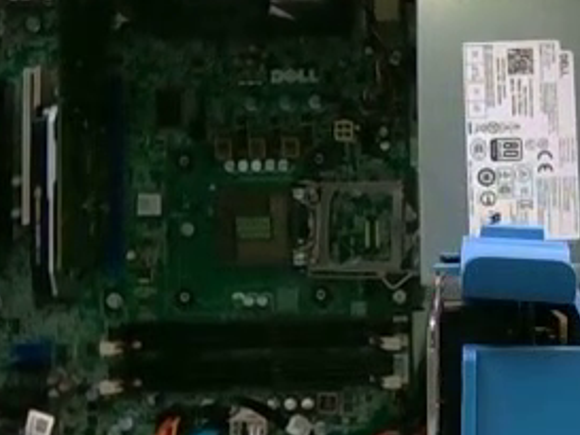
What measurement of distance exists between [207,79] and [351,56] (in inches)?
3.19

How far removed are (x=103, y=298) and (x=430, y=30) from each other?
25.4 centimetres

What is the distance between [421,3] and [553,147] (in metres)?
0.076

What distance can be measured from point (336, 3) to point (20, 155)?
212mm

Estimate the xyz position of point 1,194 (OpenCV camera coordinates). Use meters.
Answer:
(-0.154, -0.013, 0.492)

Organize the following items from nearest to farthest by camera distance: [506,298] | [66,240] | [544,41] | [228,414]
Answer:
[506,298]
[544,41]
[66,240]
[228,414]

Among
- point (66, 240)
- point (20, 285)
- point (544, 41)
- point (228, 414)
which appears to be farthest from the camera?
point (20, 285)

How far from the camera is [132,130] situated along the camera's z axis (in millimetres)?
486

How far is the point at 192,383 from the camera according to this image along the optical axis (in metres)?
0.471

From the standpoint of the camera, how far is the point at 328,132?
0.465m

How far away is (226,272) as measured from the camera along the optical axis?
0.474 metres

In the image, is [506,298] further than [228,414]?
No

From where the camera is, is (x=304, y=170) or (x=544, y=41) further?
(x=304, y=170)

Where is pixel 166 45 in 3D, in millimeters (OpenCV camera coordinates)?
(-67, -96, 485)

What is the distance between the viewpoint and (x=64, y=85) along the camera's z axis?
16.69 inches

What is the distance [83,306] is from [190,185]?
0.088 m

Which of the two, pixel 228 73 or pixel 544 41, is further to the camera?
pixel 228 73

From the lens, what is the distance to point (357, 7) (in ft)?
1.327

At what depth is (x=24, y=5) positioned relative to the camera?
0.495m

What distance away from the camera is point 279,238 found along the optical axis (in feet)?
1.536

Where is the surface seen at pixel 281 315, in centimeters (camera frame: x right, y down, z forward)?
(-0.3, 5.3, 46.7)

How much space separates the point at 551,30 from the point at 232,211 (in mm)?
219

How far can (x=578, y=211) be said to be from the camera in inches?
12.10
